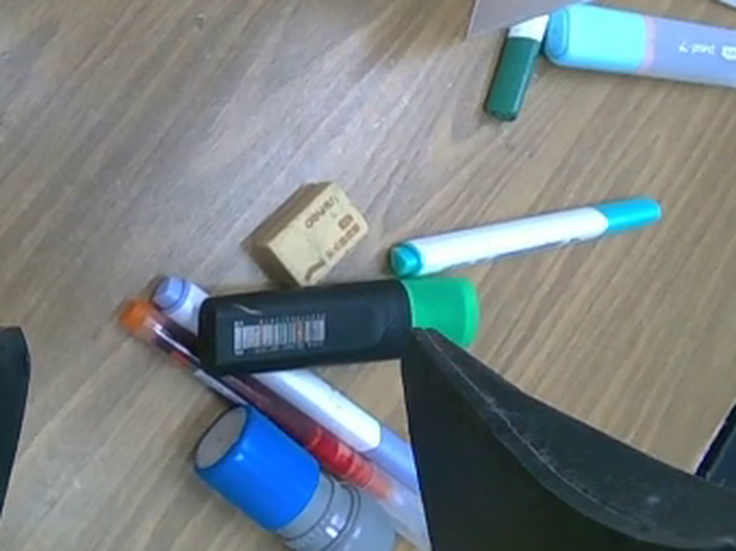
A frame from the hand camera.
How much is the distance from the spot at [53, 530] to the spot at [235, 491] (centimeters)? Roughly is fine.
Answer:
approximately 6 centimeters
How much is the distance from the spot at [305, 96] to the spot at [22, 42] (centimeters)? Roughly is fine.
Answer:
approximately 9 centimeters
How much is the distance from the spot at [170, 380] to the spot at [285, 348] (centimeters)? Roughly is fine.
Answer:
approximately 4 centimeters
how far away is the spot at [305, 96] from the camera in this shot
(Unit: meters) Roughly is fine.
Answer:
approximately 0.29 meters
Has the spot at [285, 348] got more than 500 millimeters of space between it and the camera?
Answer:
no
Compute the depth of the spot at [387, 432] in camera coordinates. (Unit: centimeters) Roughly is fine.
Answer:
approximately 30 centimeters
